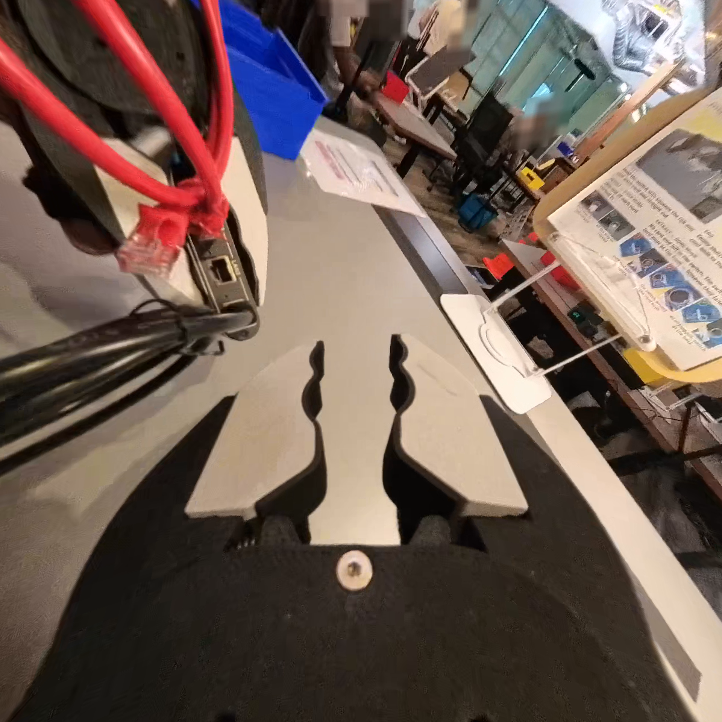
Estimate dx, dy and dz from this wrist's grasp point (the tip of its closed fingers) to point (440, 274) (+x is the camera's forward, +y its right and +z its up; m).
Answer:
(0.423, 0.151, 0.154)

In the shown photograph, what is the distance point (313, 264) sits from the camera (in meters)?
0.385

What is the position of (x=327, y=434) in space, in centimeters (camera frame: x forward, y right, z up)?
(26.7, -3.0, -6.5)

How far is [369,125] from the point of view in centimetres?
222.7

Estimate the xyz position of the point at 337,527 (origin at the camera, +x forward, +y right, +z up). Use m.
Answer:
(0.229, -0.018, -0.126)

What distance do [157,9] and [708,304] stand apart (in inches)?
22.38

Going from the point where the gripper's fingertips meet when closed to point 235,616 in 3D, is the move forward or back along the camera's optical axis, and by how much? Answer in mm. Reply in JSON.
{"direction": "back", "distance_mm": 100}

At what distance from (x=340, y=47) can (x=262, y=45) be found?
173.3 centimetres

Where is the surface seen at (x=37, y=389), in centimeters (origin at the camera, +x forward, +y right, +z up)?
(9.5, -10.2, -0.9)

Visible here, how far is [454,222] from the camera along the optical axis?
3699 mm

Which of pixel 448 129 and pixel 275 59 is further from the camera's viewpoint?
pixel 448 129

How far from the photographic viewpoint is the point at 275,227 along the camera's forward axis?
1.263 feet

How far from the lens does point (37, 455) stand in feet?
0.550

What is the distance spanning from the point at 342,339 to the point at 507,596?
0.303 meters

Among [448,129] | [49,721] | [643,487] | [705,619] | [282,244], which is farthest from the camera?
[448,129]

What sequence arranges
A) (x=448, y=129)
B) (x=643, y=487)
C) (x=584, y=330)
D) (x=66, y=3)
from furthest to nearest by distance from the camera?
1. (x=448, y=129)
2. (x=643, y=487)
3. (x=584, y=330)
4. (x=66, y=3)

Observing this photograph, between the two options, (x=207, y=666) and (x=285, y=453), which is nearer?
(x=207, y=666)

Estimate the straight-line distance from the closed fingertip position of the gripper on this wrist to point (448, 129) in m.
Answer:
5.822

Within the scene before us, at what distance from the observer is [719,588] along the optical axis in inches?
89.01

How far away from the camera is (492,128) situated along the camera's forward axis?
3285mm

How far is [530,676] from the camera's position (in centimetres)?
4.0

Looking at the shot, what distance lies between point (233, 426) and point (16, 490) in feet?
0.554

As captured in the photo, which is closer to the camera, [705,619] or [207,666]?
[207,666]

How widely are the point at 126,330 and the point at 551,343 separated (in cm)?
182.2

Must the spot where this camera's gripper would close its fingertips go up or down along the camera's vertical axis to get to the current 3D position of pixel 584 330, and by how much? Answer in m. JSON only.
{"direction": "up", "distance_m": 0.134}

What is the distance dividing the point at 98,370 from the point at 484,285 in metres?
2.230

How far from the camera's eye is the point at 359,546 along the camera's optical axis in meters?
0.053
